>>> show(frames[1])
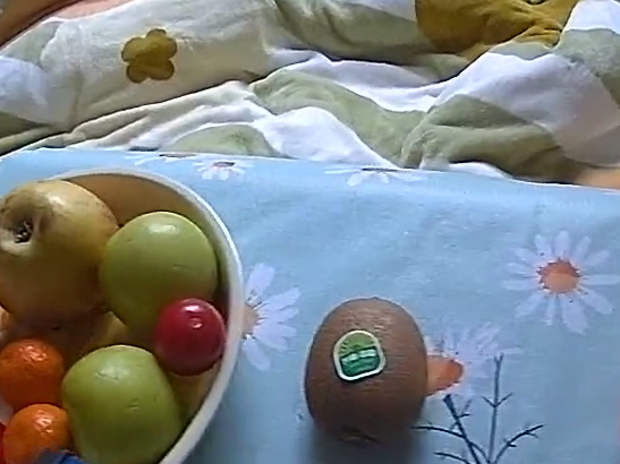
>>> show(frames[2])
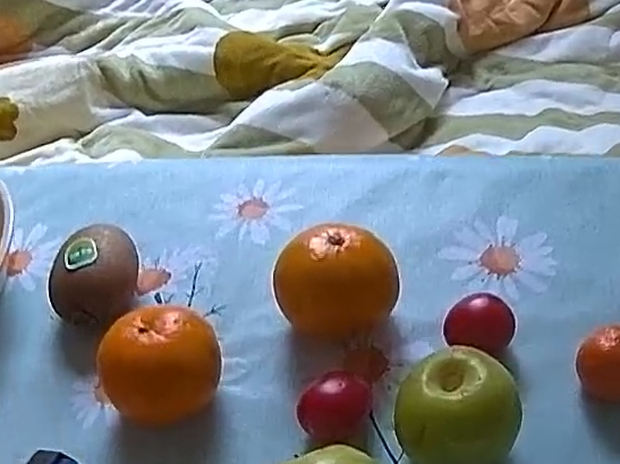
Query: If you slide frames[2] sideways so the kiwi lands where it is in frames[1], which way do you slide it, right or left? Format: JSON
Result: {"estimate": "right"}
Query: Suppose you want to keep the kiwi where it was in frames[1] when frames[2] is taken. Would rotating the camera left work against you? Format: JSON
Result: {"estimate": "no"}
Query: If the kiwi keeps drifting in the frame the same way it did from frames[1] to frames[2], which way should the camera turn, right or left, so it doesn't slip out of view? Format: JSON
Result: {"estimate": "left"}
